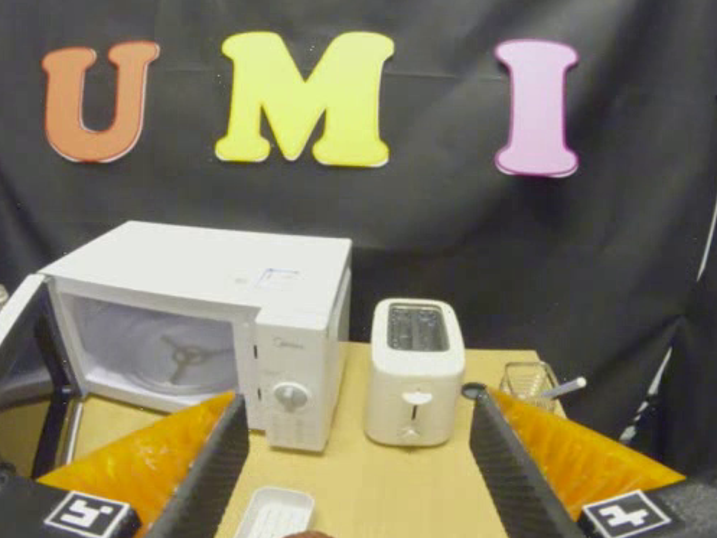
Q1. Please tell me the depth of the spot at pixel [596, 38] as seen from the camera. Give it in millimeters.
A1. Around 743 millimeters.

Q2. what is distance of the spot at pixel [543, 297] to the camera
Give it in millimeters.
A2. Around 965 millimeters.

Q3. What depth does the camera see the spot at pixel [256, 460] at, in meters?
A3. Roughly 0.576 meters.

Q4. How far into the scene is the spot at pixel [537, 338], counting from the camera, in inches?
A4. Somewhere near 39.4 inches.

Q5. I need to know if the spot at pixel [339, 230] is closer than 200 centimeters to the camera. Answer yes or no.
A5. yes

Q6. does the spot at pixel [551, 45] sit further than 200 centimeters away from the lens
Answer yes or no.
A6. no

